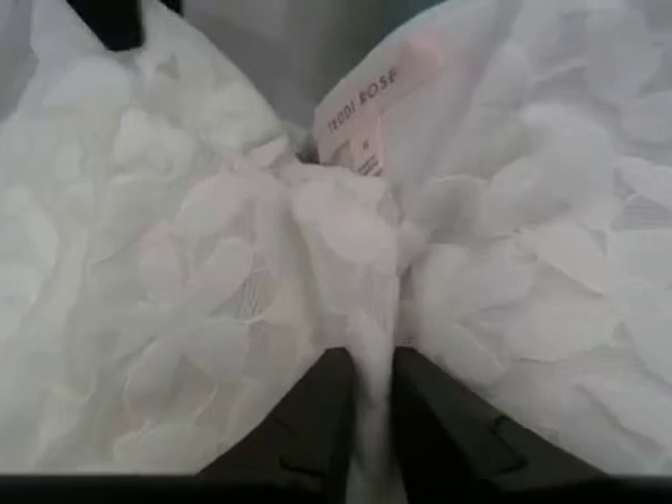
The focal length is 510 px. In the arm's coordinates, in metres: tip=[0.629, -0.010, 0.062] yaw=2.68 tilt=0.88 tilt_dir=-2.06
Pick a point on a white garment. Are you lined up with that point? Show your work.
White garment: pixel (365, 323)
Where the gripper would land if lowered straight down: (372, 371)
Gap right in the image ≈ -0.001 m
Gap up in the image ≈ 0.009 m
Image right, in the arm's axes = (cos(yaw), sin(yaw)) = (cos(2.68), sin(2.68)) = (-0.895, 0.445)
Image up, in the arm's axes = (-sin(yaw), cos(yaw)) = (-0.445, -0.895)
Move = gap right · image right + gap up · image up = -0.001 · (-0.895, 0.445) + 0.009 · (-0.445, -0.895) = (-0.003, -0.008) m
Goal = tip + move = (0.629, -0.010) + (-0.003, -0.008) = (0.626, -0.018) m
Distance to move = √((-0.003)² + (-0.008)²) = 0.009 m
Lined up (within 0.02 m)? 0.009 < 0.02, so yes
